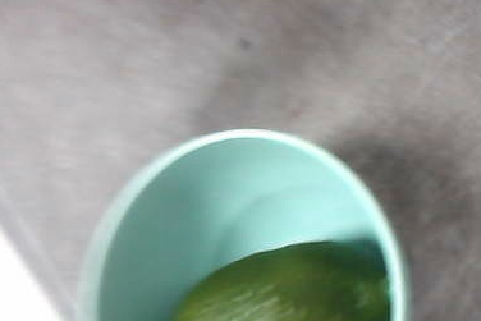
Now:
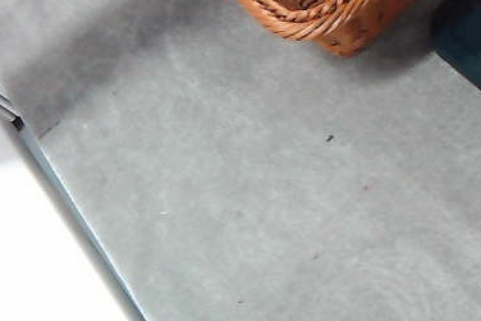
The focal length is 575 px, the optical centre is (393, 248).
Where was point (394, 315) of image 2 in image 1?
hidden
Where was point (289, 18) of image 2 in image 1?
out of view
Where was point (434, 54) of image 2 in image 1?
out of view
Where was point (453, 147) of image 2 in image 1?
[404, 43]
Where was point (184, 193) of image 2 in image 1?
[83, 138]
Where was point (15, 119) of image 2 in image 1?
out of view
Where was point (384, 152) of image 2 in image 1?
[313, 60]
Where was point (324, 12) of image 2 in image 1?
out of view
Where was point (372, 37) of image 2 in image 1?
out of view
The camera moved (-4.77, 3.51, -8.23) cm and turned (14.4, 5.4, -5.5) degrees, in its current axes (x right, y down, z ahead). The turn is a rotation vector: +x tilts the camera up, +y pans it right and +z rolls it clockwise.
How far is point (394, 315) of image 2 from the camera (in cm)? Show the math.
Match in image 1: hidden, so can't triangulate
Estimated depth ≈ 30.5 cm
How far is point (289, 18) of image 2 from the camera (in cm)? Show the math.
Match in image 1: out of view, so can't triangulate
Estimated depth ≈ 31.0 cm
